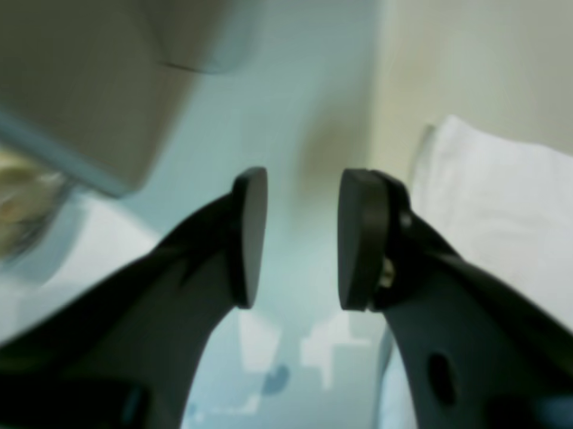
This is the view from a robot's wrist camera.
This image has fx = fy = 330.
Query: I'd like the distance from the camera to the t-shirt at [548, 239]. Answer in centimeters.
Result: 23.1 centimeters
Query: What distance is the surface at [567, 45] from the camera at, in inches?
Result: 10.3 inches
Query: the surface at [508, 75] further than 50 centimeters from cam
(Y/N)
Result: N
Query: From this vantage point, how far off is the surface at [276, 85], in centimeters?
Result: 25.0 centimeters
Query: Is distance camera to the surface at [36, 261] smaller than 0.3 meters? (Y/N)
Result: Y
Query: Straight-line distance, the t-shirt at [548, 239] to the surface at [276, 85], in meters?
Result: 0.240 meters
